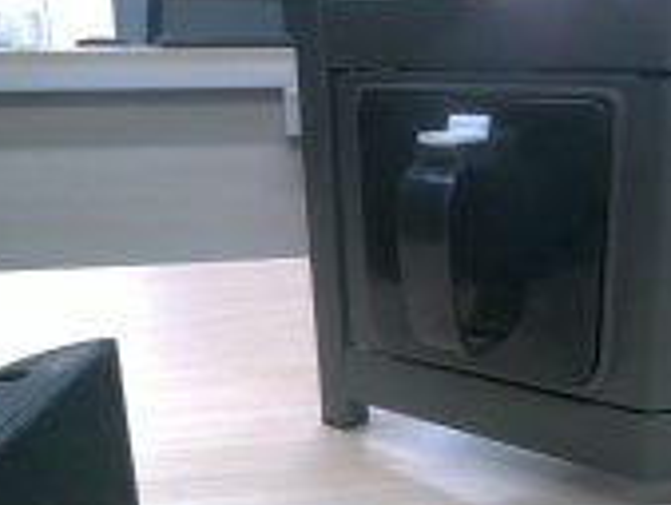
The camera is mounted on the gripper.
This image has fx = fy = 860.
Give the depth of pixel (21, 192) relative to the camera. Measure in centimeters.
I'd say 165.7 centimeters.
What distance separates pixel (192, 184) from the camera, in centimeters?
I'd say 166.9 centimeters.
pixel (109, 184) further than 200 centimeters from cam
No.
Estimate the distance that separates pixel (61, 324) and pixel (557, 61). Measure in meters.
About 0.280 meters apart.
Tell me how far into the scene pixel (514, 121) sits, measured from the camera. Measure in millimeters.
Approximately 209 millimeters.
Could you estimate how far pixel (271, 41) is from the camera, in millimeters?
The depth is 1945 millimeters.
